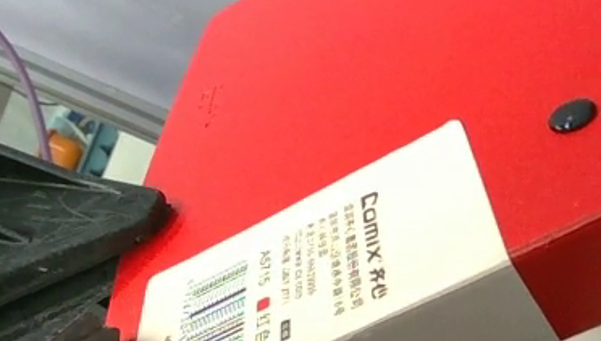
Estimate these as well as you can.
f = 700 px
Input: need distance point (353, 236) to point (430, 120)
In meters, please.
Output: 0.030 m.
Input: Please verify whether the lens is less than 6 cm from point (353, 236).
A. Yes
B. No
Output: B
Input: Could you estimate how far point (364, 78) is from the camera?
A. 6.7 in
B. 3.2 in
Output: A
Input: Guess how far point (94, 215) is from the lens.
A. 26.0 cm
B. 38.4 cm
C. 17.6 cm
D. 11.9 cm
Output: C
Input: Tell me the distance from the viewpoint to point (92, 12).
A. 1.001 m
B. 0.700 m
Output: B
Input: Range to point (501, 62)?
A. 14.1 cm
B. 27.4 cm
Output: A
